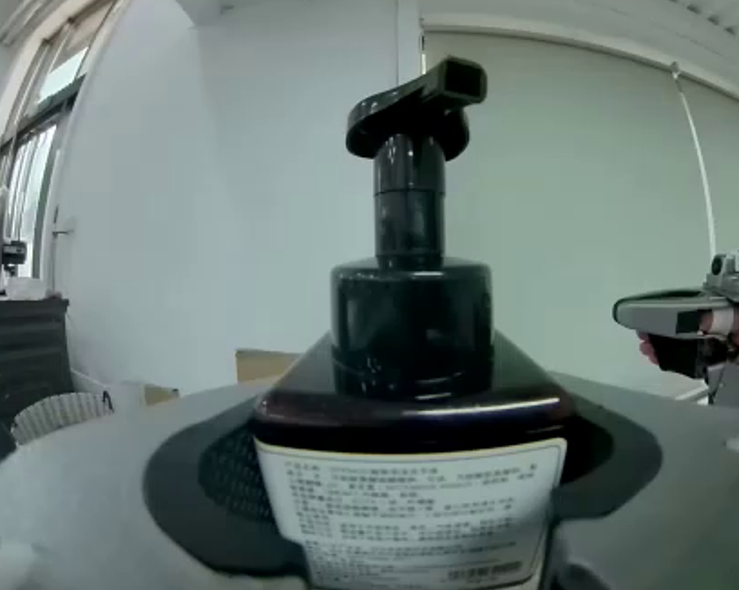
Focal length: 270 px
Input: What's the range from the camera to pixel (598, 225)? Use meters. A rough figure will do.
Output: About 0.93 m.
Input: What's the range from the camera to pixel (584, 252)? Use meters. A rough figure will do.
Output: About 0.96 m.
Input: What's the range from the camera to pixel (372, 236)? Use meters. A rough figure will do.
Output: About 0.95 m.
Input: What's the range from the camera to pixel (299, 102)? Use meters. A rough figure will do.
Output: About 0.94 m.
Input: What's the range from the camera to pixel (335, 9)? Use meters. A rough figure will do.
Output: About 0.87 m.
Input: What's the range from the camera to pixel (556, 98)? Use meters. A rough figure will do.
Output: About 0.90 m.
